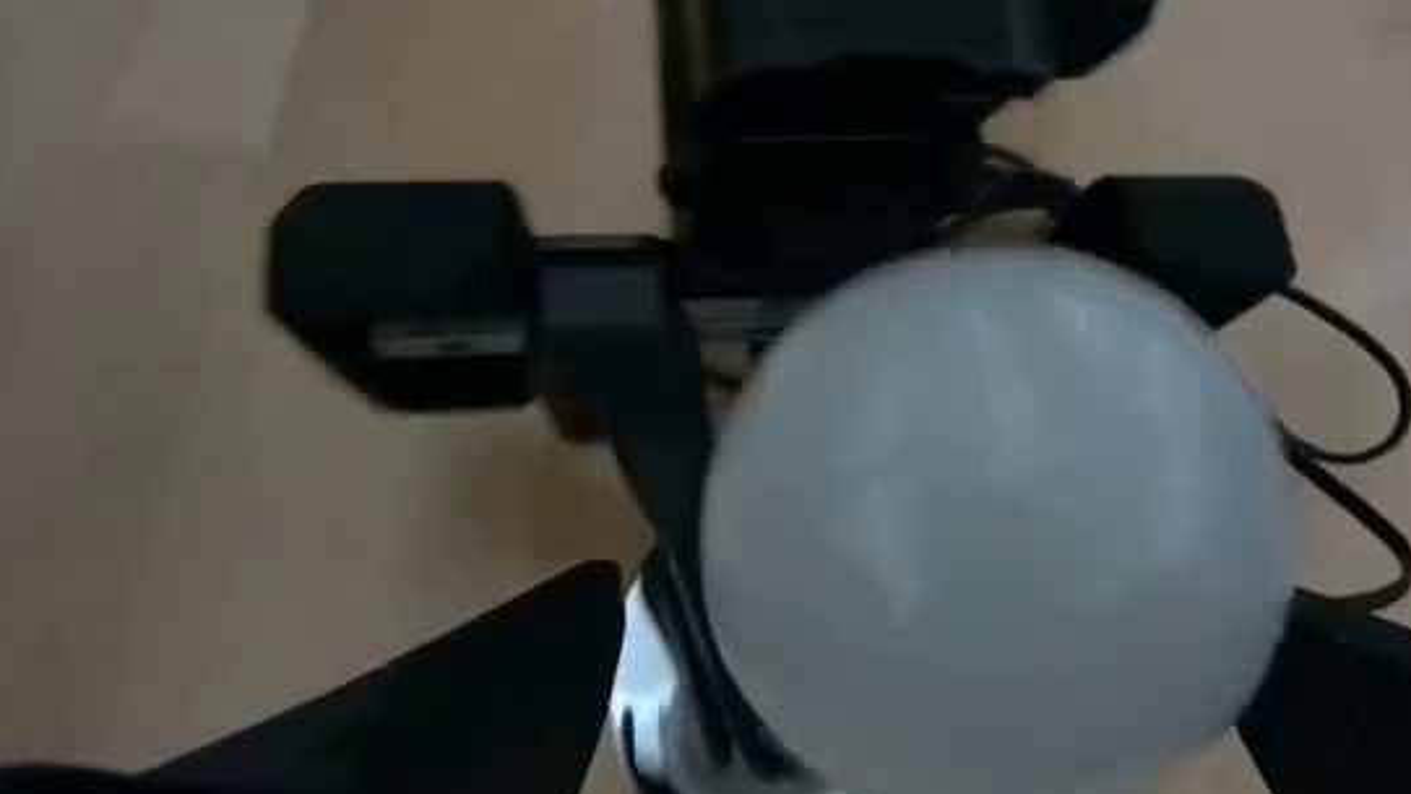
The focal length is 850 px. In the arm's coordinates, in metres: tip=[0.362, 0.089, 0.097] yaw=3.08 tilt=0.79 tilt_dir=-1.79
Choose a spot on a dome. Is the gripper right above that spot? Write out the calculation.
Dome: pixel (995, 534)
Where the gripper would land: (911, 592)
Offset right in the picture: about -0.001 m
Offset up in the picture: about -0.003 m
Picture right, in the arm's axes = (cos(yaw), sin(yaw)) = (cos(3.08), sin(3.08)) = (-0.998, 0.062)
Picture up, in the arm's axes = (-sin(yaw), cos(yaw)) = (-0.062, -0.998)
Move = offset right * picture right + offset up * picture up = -0.001 * (-0.998, 0.062) + (-0.003) * (-0.062, -0.998) = (0.001, 0.003) m
New position = tip + move = (0.362, 0.089) + (0.001, 0.003) = (0.363, 0.092) m
Length of the move = sqrt(0.001^2 + 0.003^2) = 0.003 m
Lined up (within 0.02 m)? 0.003 < 0.02, so yes
